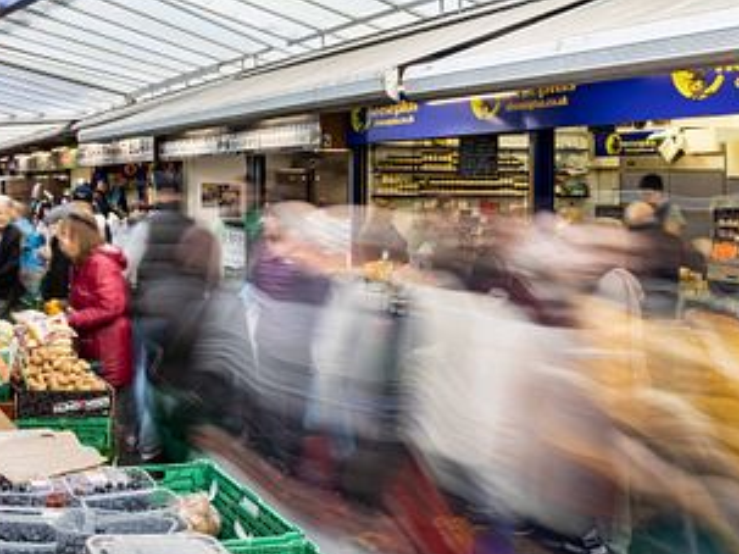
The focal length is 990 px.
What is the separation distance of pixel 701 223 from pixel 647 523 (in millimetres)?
8312

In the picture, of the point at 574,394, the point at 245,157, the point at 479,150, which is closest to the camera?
the point at 574,394

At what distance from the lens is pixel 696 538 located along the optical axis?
4.18 m

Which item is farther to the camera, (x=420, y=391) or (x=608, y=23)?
(x=608, y=23)

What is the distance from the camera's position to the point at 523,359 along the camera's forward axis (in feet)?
13.4

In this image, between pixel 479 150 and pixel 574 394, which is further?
pixel 479 150

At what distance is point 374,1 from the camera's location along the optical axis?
31.4ft

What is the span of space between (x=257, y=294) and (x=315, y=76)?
145 inches

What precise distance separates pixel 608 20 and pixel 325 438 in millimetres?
2945

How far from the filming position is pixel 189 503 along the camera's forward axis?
274 centimetres

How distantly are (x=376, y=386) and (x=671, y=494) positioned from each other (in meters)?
1.34

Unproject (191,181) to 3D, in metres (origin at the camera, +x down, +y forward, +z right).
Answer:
(-1.66, 17.11, -3.13)

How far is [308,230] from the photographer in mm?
7140

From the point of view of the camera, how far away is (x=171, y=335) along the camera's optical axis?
6.12 m

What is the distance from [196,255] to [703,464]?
354cm

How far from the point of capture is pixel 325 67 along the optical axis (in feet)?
32.4

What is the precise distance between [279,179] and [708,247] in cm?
675

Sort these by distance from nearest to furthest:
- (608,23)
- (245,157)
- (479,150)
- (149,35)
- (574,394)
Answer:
(574,394), (608,23), (479,150), (149,35), (245,157)

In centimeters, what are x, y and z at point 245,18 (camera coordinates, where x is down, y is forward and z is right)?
(-298, 1129, -145)

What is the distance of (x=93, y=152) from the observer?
19016 mm

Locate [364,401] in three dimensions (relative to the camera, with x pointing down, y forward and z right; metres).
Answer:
(0.58, 4.72, -0.03)

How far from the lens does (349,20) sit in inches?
409
